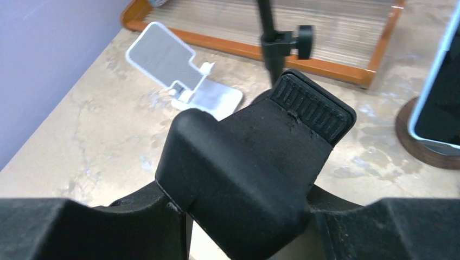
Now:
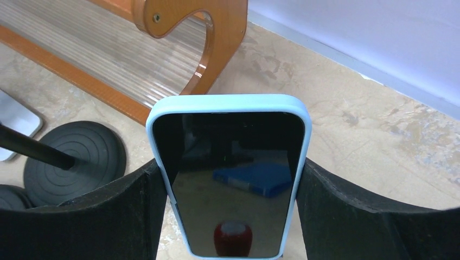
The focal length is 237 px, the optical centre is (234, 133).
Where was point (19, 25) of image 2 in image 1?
[200, 34]
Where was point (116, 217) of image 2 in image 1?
on the gripper
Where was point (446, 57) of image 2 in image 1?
out of view
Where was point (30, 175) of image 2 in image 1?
hidden
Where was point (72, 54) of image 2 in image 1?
[248, 43]
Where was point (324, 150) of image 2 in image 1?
out of view
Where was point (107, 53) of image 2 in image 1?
hidden
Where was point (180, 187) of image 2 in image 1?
moved
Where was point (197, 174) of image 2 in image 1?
moved
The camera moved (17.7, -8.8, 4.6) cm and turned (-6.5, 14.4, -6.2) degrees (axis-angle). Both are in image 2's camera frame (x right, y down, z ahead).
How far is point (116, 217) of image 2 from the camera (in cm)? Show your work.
Same point in image 1: it moves with the camera, so can't triangulate
Estimated depth ≈ 7.7 cm
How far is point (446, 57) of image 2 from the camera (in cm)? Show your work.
Same point in image 1: out of view, so can't triangulate
Estimated depth ≈ 26.9 cm
